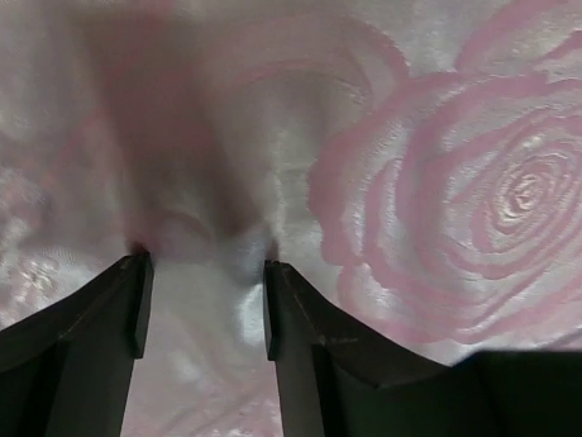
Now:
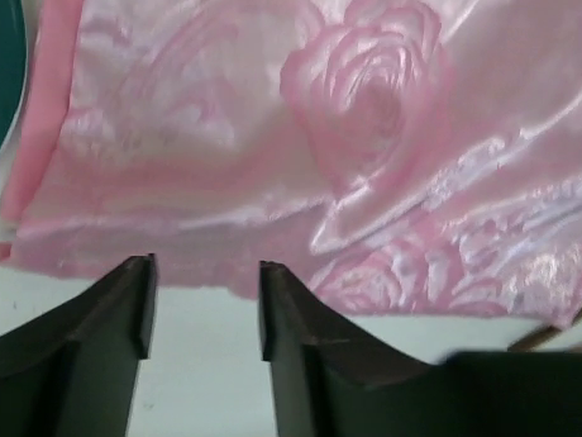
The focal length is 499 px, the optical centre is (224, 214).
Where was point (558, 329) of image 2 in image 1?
out of view
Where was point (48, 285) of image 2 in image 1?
out of view
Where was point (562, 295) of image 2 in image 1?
out of view
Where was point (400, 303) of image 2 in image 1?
hidden
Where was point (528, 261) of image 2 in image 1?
out of view
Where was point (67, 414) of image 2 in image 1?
on the gripper
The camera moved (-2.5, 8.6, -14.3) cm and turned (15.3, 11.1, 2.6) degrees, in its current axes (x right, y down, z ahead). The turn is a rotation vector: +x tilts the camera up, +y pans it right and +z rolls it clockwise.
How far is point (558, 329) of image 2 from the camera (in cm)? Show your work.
Same point in image 1: out of view, so can't triangulate
Depth by eye ~ 50.5 cm
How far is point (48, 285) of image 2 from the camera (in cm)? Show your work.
Same point in image 1: out of view, so can't triangulate
Depth by eye ~ 29.3 cm
